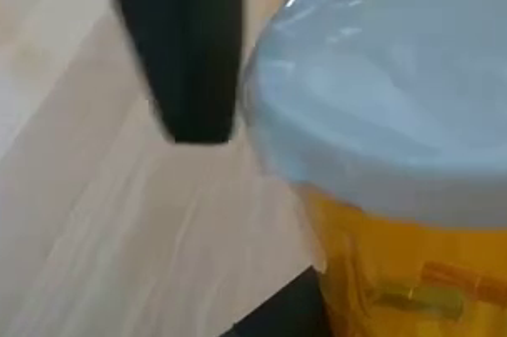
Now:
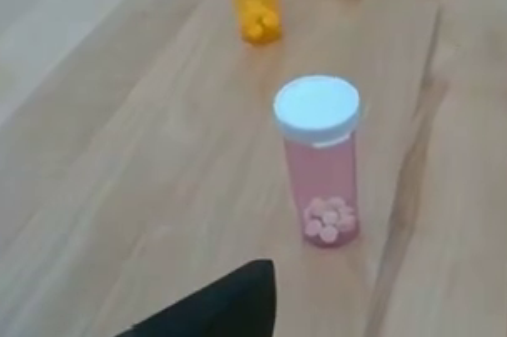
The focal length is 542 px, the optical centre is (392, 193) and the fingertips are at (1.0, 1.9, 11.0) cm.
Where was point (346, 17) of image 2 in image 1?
out of view
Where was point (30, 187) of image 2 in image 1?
[77, 163]
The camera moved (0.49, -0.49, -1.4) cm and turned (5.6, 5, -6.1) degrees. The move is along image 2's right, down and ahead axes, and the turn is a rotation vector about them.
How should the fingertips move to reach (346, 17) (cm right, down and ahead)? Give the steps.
Same point in image 1: out of view, so can't triangulate
Depth ≈ 30.8 cm
Right of the camera = (x − centre x) × depth / focal length = (346 − 392) × 30.8 / 542 = -2.6 cm
Down from the camera = (y − centre y) × depth / focal length = (17 − 193) × 30.8 / 542 = -10.0 cm
Offset = (right, down, depth) − fingertips = (-2.6, -10.0, 30.8) − (1.0, 1.9, 11.0) = (-3.6, -11.9, 19.8) cm
Would closing now pinch that exact spot? no
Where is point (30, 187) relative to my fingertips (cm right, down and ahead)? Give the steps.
Same point in image 1: (77, 163)
Lens distortion: small, but the parallax is too slight for a reliable depth
Depth ≈ 22.2 cm
Right of the camera ≈ -15.0 cm
Down from the camera ≈ -0.2 cm
Offset = (right, down, depth) − fingertips = (-15.0, -0.2, 22.2) − (1.0, 1.9, 11.0) = (-16.0, -2.1, 11.2) cm
Would closing now pinch that exact spot? no
